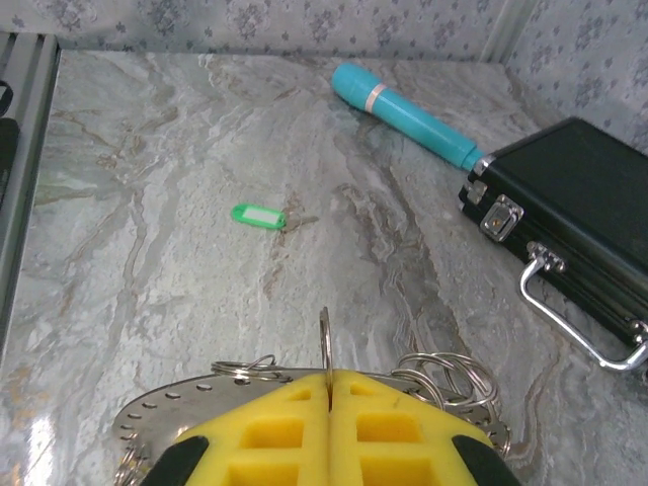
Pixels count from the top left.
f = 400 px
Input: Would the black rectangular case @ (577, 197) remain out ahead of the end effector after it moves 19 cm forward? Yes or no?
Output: Yes.
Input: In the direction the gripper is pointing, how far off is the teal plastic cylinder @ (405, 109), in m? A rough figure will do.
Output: 0.42 m from the fingertips.
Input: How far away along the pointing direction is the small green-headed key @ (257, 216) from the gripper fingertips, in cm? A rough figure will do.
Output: 26 cm ahead.
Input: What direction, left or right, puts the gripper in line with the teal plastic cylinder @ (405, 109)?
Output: That's right.
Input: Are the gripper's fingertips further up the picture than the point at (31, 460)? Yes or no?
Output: Yes.
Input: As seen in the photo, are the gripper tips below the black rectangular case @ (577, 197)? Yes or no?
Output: Yes.
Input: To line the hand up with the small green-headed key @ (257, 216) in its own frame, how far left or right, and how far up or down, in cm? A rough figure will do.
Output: Go 6 cm left and 6 cm down.
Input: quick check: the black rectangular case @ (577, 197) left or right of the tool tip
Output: It's right for the black rectangular case @ (577, 197).
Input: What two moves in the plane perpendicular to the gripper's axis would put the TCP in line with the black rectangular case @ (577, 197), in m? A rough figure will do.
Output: Move the gripper 0.22 m right and 0.04 m down.
